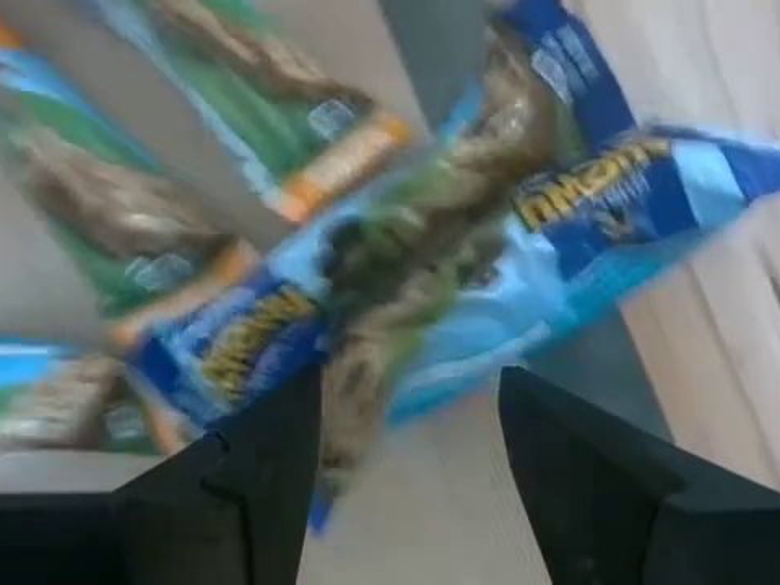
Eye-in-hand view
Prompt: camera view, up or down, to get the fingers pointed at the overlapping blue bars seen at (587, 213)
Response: up

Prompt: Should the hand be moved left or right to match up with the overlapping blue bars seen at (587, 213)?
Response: right

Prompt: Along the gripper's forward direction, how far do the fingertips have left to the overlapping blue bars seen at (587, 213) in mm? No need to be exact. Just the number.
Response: 13

